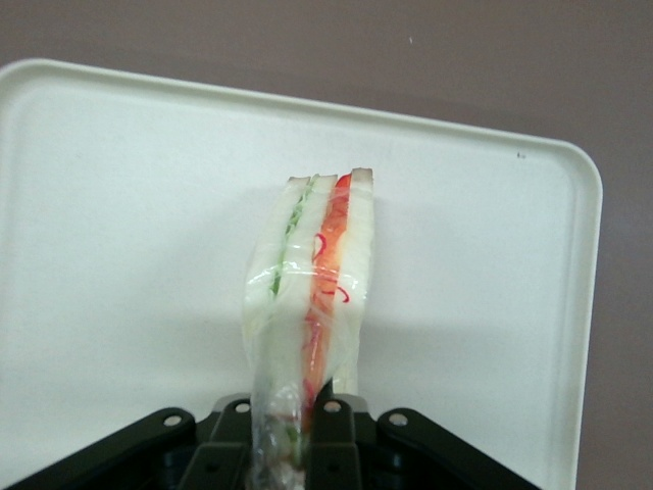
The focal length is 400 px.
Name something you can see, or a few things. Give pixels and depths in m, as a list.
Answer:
- tray (122, 204): 0.232 m
- sandwich (311, 276): 0.143 m

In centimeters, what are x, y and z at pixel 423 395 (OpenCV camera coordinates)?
(6.1, 9.4, 25.6)

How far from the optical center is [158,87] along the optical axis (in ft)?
0.769

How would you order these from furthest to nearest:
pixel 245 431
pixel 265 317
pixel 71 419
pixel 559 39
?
1. pixel 559 39
2. pixel 71 419
3. pixel 265 317
4. pixel 245 431

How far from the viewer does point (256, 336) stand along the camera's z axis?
13.5 cm

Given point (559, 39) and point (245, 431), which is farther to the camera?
point (559, 39)

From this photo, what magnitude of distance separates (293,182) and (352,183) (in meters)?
0.032

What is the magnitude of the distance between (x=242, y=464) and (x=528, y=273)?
0.239m

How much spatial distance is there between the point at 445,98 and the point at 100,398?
0.932 ft

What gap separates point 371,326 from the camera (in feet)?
0.826

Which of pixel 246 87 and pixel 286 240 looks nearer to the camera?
pixel 286 240

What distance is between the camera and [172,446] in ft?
0.337

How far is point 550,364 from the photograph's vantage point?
0.881 feet

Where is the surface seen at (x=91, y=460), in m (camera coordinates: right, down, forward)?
(-0.057, 0.050, 0.094)

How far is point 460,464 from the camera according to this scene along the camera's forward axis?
0.301ft

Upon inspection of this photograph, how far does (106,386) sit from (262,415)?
0.163 meters

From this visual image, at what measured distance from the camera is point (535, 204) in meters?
0.268

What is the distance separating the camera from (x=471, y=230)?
26.2 cm
